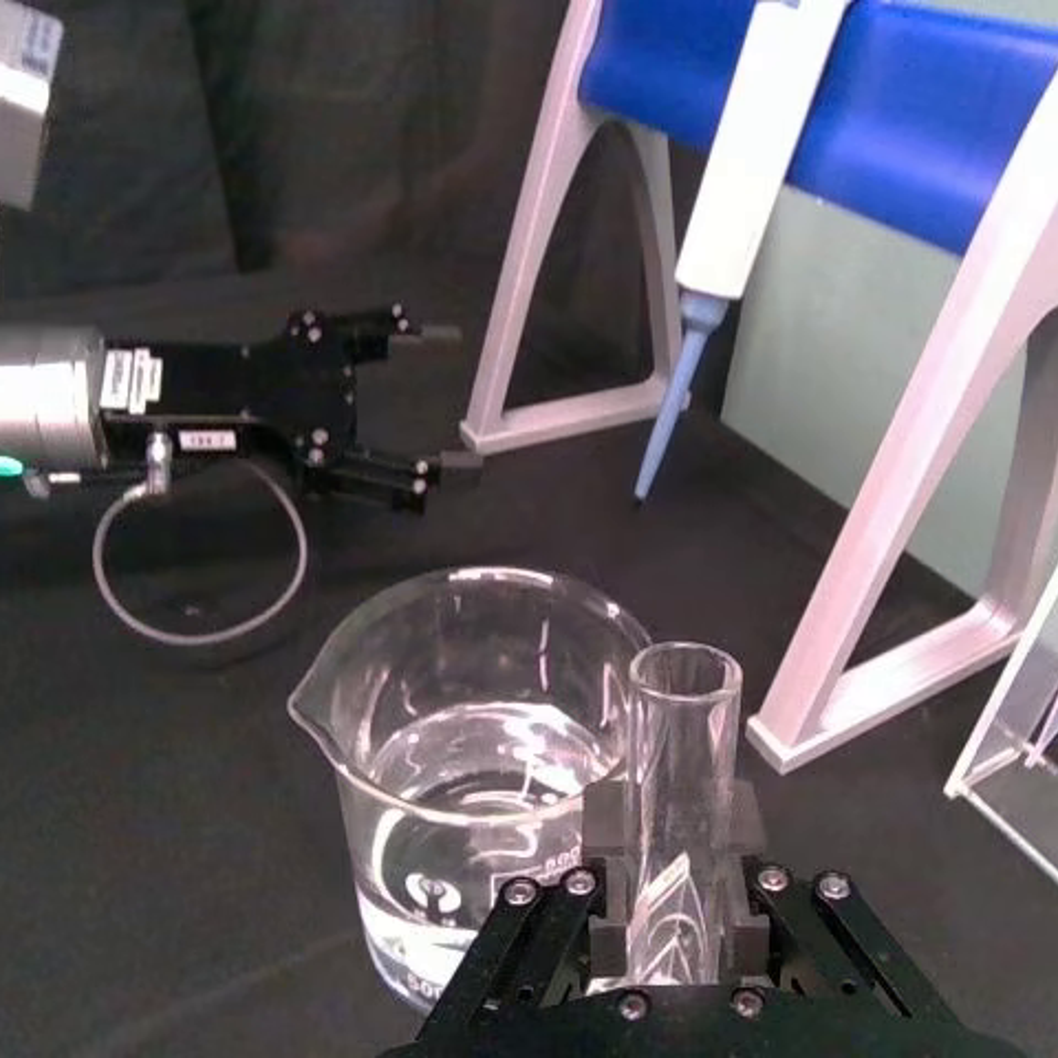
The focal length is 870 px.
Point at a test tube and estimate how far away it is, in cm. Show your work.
Position in the image: (679, 860)
Edge pixels: (631, 812), (728, 816)
Apparent size = √((728 − 631)² + (816 − 812)²) = 97 px
Real size ≈ 1.6 cm
Depth = focal length × real size / apparent size = 870 × 1.6 / 97 = 14.4 cm
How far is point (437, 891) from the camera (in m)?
0.223
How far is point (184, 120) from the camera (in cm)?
65.6
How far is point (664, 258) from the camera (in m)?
0.545
